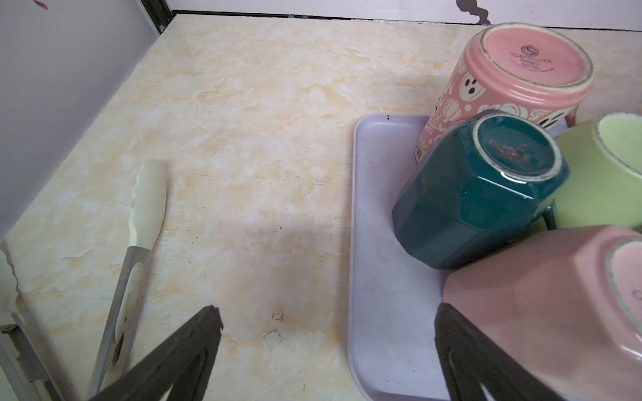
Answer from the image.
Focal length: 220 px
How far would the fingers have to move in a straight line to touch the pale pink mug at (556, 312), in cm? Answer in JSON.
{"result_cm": 10.6}
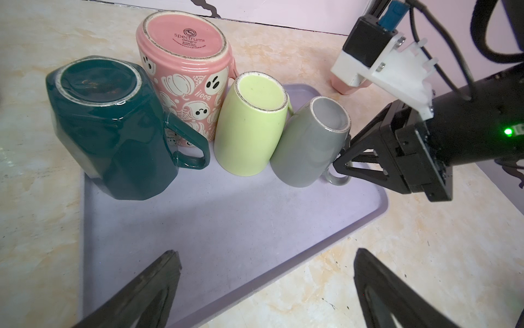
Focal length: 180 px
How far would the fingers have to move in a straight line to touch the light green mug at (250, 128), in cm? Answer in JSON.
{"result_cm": 12.0}
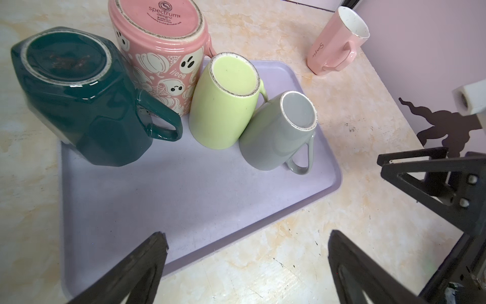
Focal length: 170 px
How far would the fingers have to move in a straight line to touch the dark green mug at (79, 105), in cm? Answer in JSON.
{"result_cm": 13.9}
